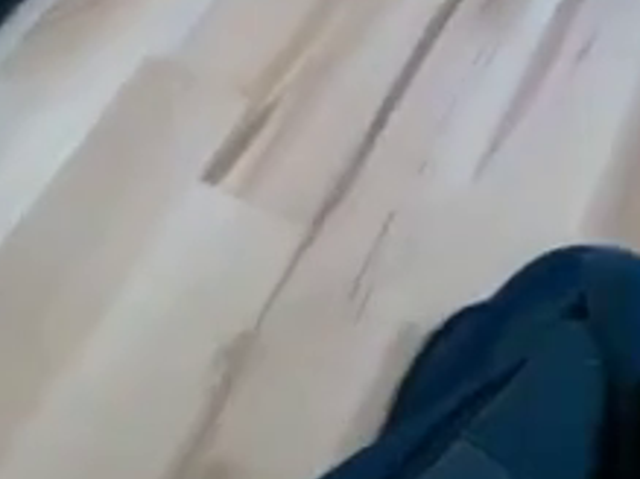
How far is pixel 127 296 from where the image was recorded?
34.9 cm

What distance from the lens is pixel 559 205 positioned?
1.212 ft

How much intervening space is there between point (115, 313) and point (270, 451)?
0.238 ft

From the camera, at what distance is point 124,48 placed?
0.397 meters

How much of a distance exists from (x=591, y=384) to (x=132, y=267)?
284 millimetres

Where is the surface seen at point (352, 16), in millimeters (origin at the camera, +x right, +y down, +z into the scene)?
(15, -96, 409)

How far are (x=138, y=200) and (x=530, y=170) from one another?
15.1cm

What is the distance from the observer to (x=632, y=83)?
1.307 ft

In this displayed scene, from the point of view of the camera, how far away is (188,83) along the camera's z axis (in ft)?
1.279

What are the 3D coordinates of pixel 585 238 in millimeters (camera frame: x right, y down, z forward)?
(105, 0, 364)

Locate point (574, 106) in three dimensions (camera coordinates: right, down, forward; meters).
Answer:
(0.109, -0.057, 0.392)

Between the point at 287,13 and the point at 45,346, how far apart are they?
16.7 centimetres

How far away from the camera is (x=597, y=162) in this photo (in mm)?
379

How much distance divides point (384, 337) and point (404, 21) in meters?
0.146

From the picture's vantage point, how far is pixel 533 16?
0.414 metres

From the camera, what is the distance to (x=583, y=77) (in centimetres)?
39.9

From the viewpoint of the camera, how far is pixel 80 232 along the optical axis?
1.179 feet

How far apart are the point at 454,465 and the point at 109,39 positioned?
1.161 feet
